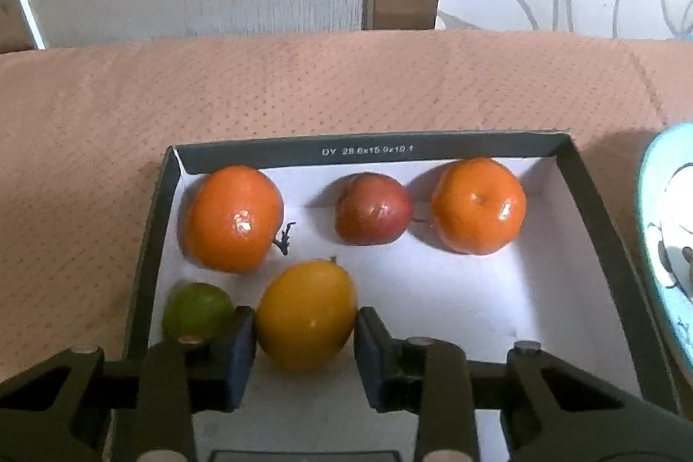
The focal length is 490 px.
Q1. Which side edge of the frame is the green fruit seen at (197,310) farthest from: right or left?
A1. Right.

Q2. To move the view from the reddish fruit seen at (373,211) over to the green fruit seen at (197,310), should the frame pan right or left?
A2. Left.

